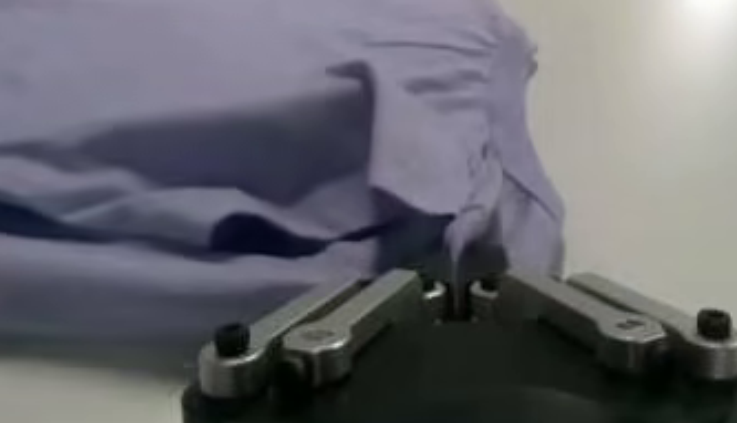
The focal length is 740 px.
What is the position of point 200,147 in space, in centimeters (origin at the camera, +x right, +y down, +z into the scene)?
(-5.8, -2.3, 26.8)

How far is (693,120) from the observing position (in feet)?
1.035

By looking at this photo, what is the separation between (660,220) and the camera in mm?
263

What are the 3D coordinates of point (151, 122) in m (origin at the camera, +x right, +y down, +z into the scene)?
(-0.075, -0.032, 0.269)

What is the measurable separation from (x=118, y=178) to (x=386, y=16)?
0.171 metres

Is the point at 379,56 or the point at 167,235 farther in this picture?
the point at 379,56

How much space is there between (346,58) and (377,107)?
0.080 meters

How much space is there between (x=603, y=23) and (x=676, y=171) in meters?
0.137

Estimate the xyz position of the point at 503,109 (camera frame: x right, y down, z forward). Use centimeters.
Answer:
(5.8, -4.3, 30.7)

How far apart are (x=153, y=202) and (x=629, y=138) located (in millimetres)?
191

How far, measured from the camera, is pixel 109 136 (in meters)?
0.269

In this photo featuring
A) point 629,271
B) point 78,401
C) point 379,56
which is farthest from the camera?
point 379,56

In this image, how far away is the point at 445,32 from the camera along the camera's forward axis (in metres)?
0.362

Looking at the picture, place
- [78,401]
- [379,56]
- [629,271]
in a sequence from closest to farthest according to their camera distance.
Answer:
[78,401], [629,271], [379,56]

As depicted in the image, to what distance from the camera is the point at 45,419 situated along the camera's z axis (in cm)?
20.7

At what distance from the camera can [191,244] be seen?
0.266 m

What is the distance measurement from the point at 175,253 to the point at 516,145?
5.22 inches

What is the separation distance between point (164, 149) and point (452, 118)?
108 mm

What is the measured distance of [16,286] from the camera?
0.259 meters

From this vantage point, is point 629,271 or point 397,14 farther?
point 397,14

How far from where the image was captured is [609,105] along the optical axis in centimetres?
32.5

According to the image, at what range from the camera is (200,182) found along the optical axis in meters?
0.268
